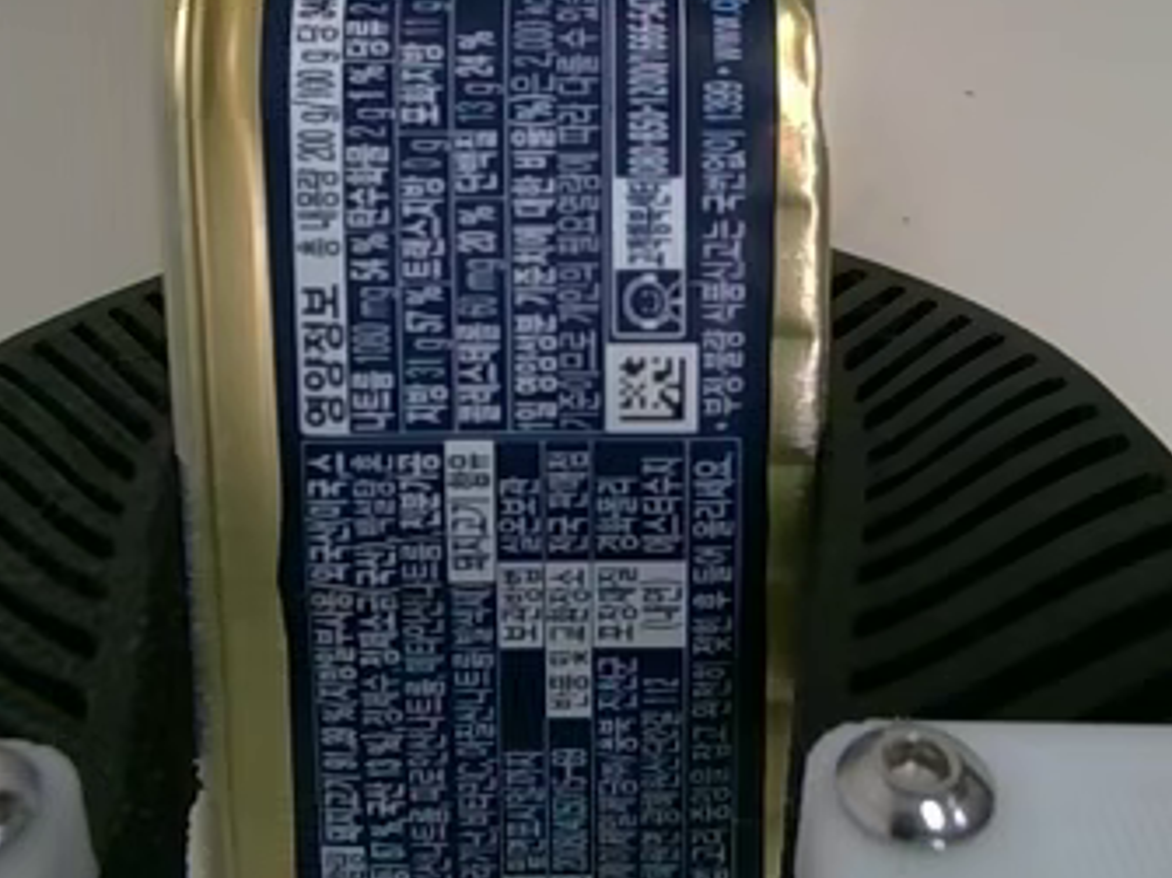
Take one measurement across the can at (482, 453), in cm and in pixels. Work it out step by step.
True span ≈ 4.6 cm
Edges: (183, 459), (816, 447)
Span in the image = √((816 − 183)² + (459 − 447)²) = 633 px
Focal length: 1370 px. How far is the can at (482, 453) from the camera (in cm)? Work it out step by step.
Distance = focal length × true span / span in the image = 1370 × 4.6 / 633 = 10.0 cm
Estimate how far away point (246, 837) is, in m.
0.10
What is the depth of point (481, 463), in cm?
10.0
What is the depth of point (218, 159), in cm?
9.6
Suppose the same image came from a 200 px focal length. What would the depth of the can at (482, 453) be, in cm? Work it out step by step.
Distance = focal length × true span / span in the image = 200 × 4.6 / 633 = 1.5 cm
